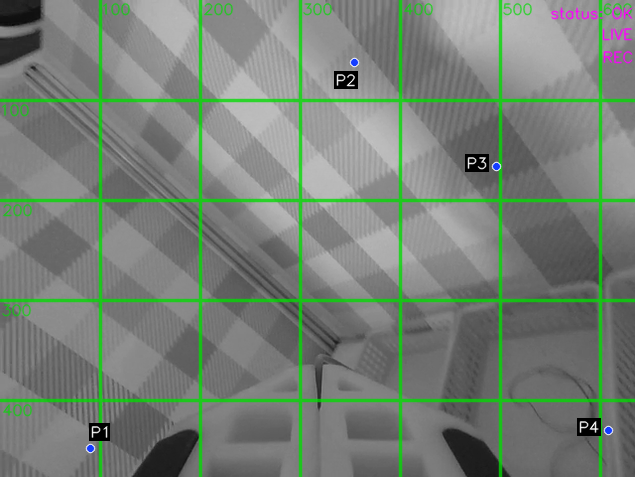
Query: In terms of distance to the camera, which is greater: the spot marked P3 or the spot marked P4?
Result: spot marked P3
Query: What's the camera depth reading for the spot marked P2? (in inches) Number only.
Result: 19.5
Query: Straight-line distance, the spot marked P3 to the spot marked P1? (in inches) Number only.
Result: 32.6
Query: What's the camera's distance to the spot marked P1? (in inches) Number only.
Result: 27.8
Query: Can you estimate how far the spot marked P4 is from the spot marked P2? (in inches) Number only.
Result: 19.3
